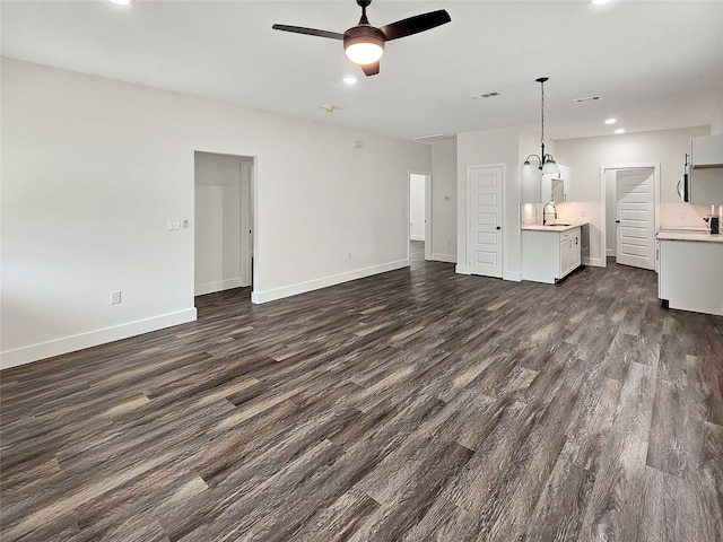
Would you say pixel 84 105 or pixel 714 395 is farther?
pixel 84 105

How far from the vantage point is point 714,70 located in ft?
13.5

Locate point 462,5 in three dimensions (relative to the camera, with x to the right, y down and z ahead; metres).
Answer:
(0.69, -1.83, 2.71)

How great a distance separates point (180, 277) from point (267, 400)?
103 inches

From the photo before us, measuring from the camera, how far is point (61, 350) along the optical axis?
3939 mm

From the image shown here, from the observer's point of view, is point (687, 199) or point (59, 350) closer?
point (59, 350)

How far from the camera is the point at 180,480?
2107 millimetres

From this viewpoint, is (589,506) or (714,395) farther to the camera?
(714,395)

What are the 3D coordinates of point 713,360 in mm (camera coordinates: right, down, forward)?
(3138, 801, 3523)

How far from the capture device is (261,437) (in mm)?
2492

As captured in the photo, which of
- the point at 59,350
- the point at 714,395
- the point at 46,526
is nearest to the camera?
the point at 46,526

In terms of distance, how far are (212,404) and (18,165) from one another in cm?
288

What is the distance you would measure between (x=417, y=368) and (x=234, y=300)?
351 cm

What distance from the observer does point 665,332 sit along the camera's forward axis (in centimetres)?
428

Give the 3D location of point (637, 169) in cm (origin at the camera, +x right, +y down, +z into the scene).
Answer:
(555, -203, 795)

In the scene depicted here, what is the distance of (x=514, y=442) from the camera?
2.40 m

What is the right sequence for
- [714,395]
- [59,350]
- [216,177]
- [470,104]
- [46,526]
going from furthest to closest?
[216,177], [470,104], [59,350], [714,395], [46,526]

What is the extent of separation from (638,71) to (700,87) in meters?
1.30

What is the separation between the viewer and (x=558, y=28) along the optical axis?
3.09 meters

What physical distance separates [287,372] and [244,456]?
1.17m

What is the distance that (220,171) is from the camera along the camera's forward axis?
642 cm

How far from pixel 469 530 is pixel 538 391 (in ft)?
5.12

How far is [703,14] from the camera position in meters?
2.90
